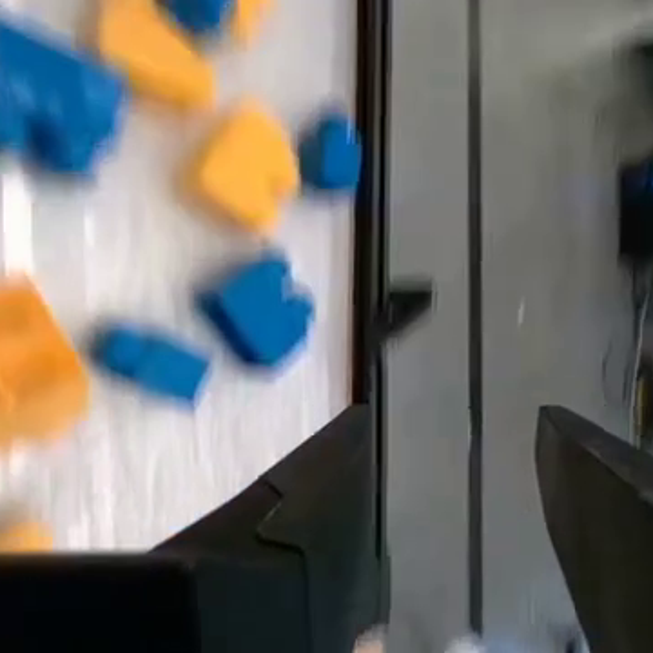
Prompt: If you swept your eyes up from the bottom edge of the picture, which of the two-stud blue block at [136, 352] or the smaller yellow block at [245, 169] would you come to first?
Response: the two-stud blue block

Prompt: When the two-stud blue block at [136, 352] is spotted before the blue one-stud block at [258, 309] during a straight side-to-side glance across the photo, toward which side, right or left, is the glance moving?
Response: right

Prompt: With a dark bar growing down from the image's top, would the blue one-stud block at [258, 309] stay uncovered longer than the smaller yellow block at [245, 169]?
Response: yes

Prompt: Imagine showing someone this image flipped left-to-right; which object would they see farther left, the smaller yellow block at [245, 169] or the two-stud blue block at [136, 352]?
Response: the smaller yellow block

